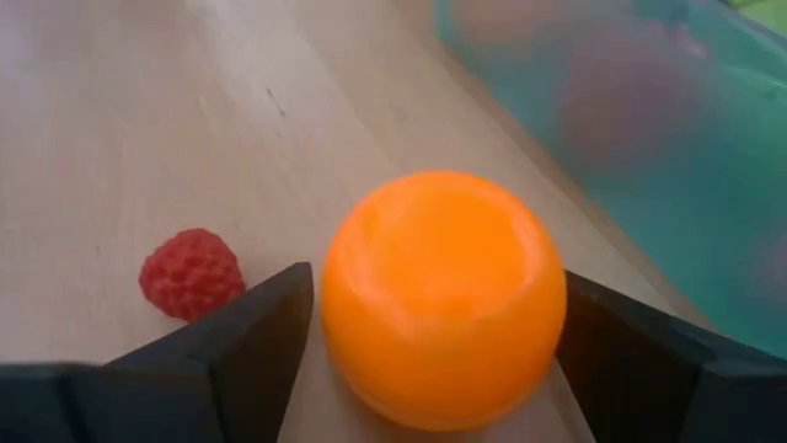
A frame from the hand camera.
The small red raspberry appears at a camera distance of 0.101 meters.
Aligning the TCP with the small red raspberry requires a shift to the left.
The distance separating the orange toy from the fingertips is 0.033 meters.
